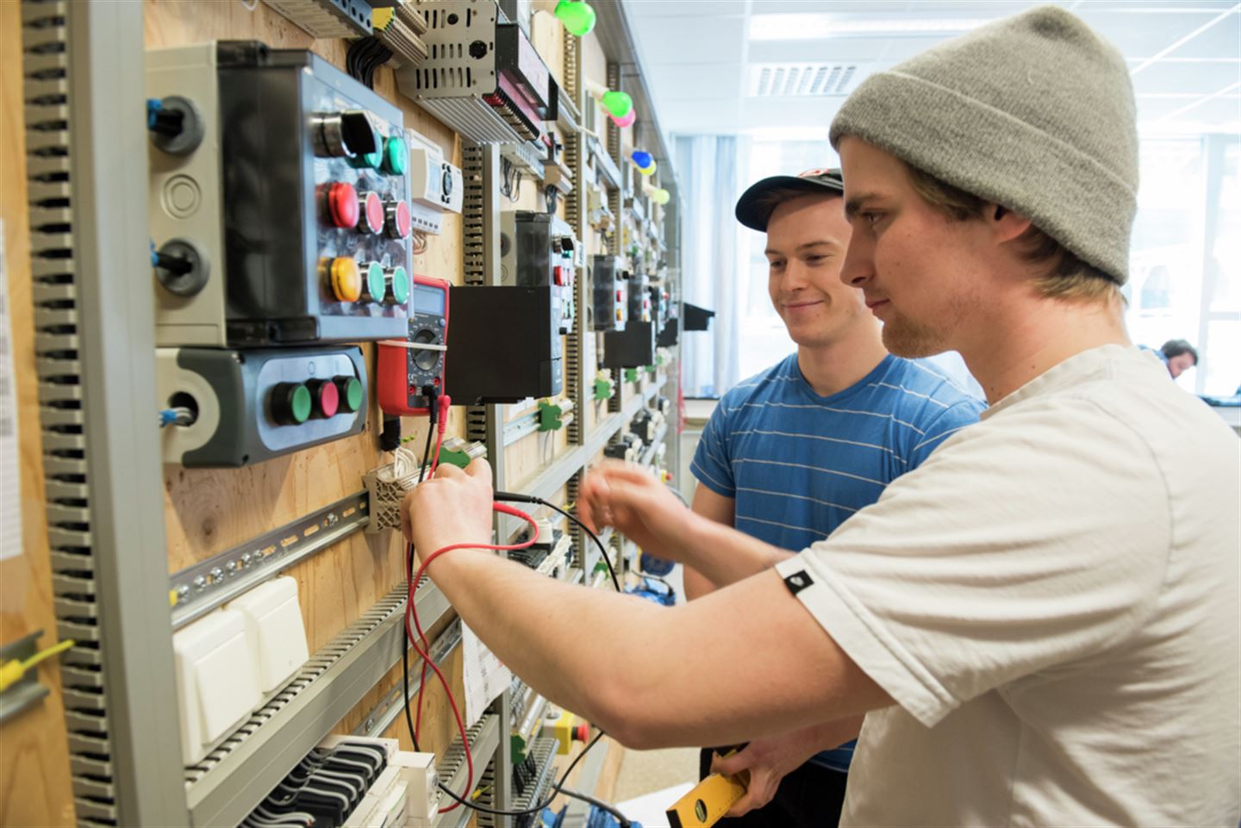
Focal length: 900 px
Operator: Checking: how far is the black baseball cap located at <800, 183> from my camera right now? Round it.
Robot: 137cm.
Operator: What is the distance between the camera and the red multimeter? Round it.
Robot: 103cm.
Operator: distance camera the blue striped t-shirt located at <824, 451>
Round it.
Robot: 134cm.
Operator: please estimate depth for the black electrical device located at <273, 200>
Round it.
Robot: 68cm.
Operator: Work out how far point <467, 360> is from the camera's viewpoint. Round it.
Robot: 119cm.
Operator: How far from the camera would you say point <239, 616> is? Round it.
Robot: 75cm.
